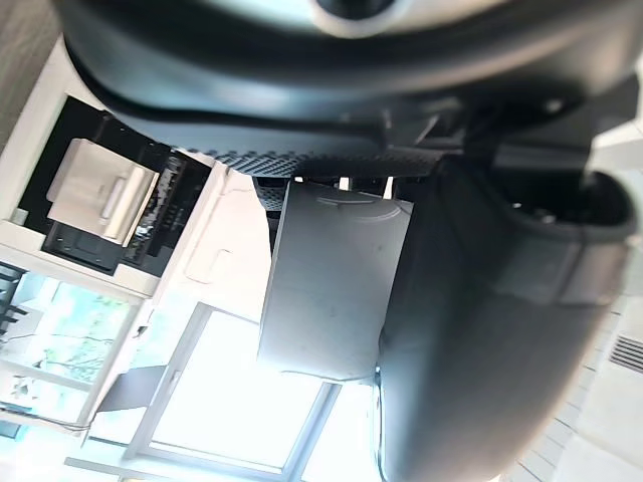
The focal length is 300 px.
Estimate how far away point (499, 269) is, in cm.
4.4
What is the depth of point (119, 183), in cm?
101.4
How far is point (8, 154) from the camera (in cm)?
113.1
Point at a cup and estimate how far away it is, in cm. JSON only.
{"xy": [332, 287], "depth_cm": 9.0}
